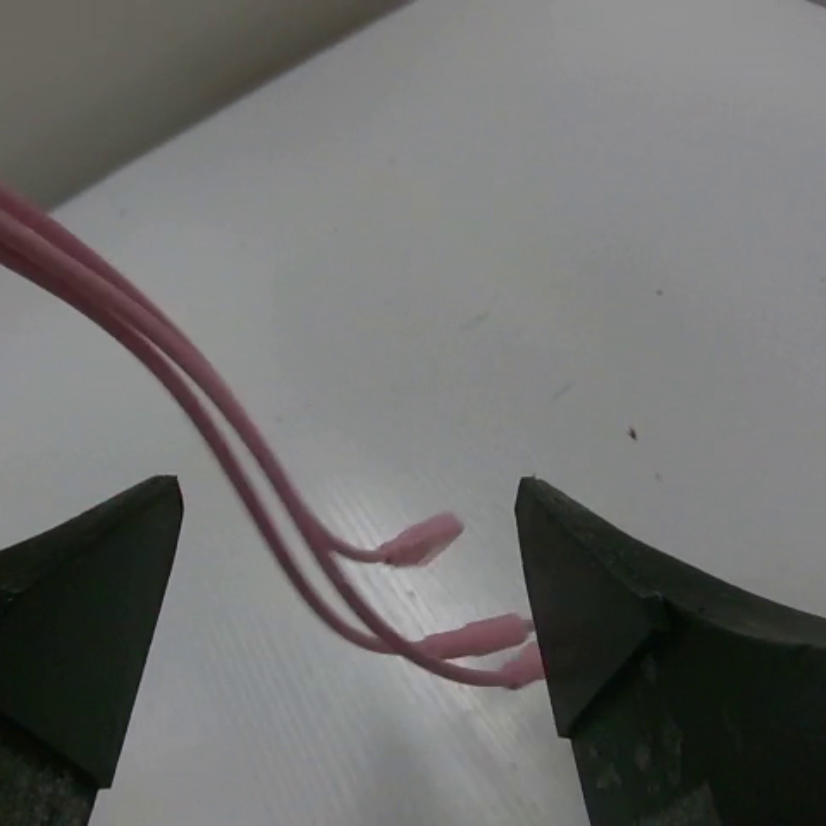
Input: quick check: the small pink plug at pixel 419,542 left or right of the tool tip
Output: Right
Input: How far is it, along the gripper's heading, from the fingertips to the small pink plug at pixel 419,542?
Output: 0.073 meters
